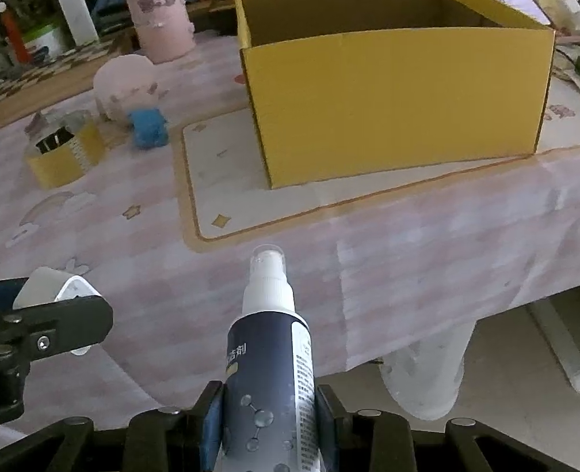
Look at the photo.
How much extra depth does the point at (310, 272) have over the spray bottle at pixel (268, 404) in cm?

about 18.8cm

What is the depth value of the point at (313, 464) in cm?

about 10.5cm

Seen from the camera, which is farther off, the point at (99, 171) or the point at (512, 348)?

the point at (512, 348)

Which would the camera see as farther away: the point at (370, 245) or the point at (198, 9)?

the point at (198, 9)

